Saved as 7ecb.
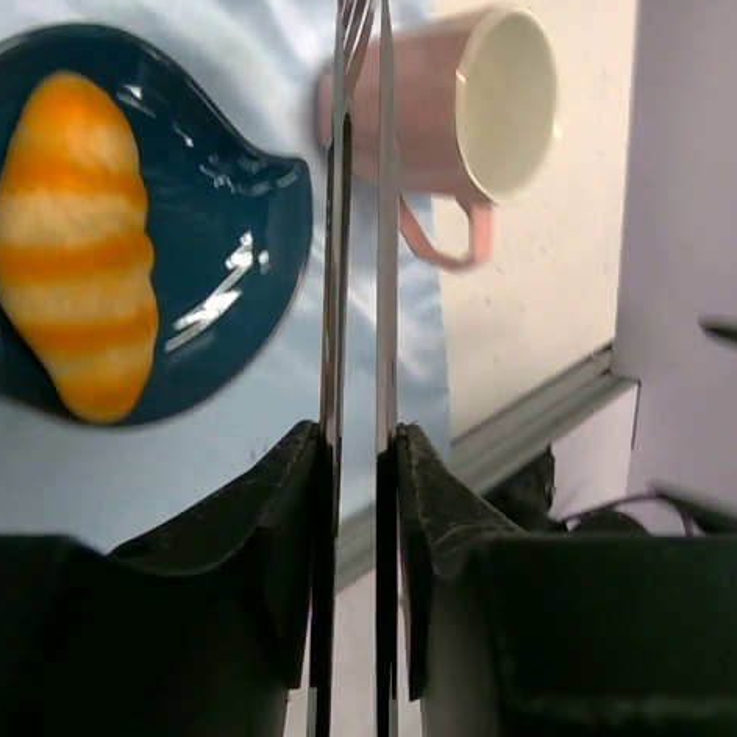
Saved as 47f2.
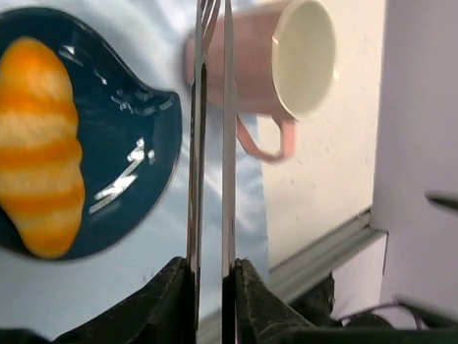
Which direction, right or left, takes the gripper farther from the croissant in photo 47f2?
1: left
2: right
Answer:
2: right
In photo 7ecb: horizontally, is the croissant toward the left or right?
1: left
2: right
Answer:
1: left
